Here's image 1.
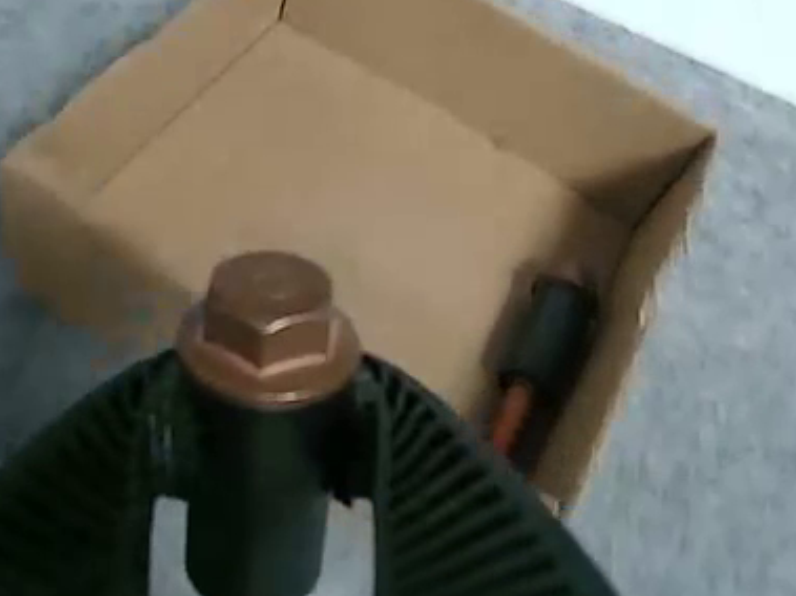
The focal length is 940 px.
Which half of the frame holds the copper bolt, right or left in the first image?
Left
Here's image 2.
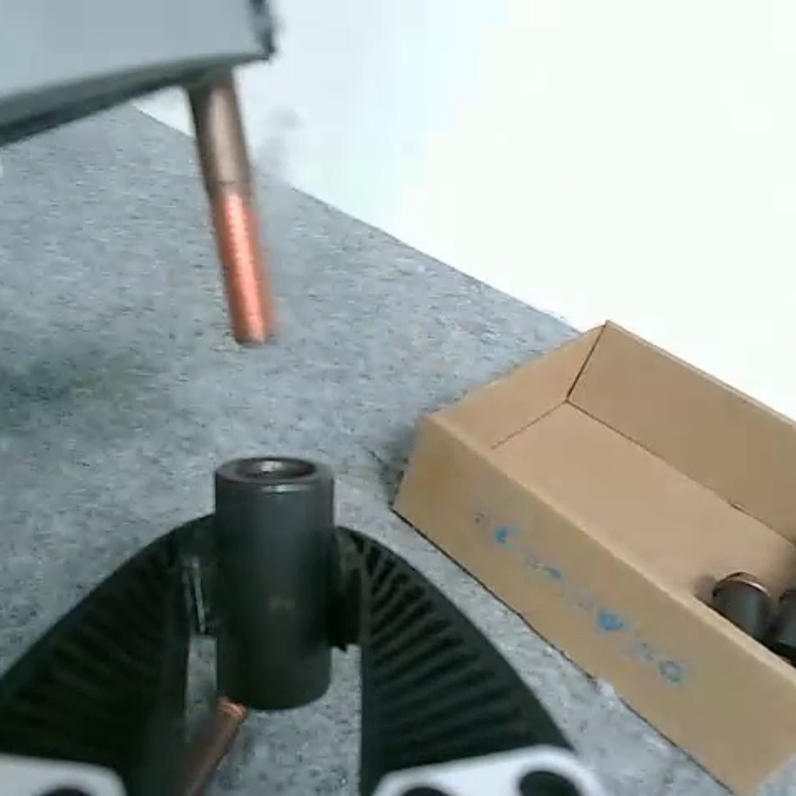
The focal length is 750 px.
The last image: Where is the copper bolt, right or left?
Left
